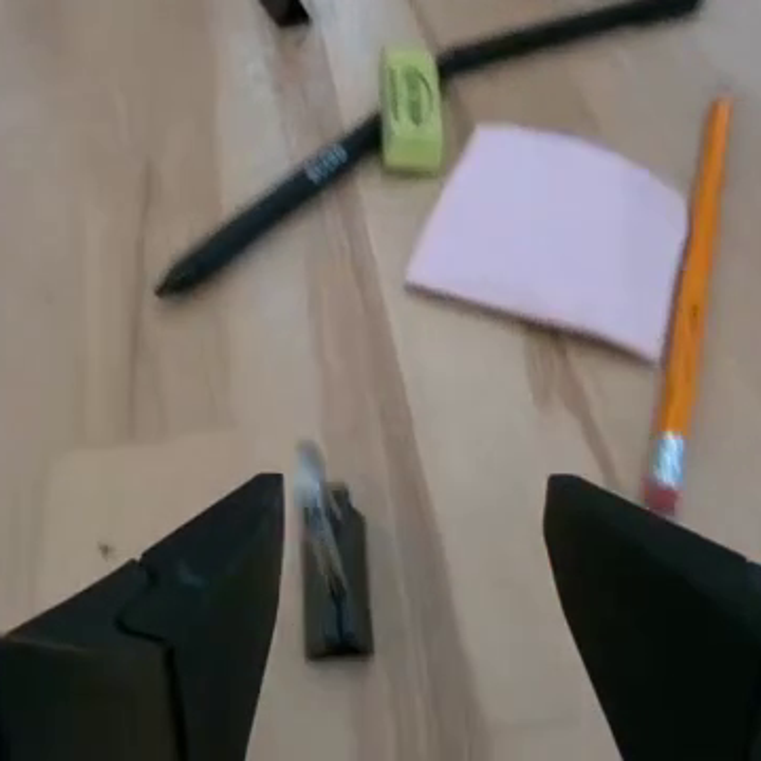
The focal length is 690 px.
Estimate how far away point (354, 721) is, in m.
0.138
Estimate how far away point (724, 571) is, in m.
0.071
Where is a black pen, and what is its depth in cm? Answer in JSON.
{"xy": [552, 32], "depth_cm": 27.6}
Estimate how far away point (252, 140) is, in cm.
24.6
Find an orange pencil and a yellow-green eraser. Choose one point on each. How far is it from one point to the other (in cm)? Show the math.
Orange pencil: pixel (690, 303), depth: about 19.6 cm
Yellow-green eraser: pixel (413, 115), depth: about 23.3 cm
Difference in the image plane: about 10.2 cm
Depth difference = 23.3 - 19.6 = 3.7 cm
Total distance = sqrt(difference in the image plane^2 + depth difference^2) = sqrt(10.2^2 + 3.7^2) = 10.9 cm
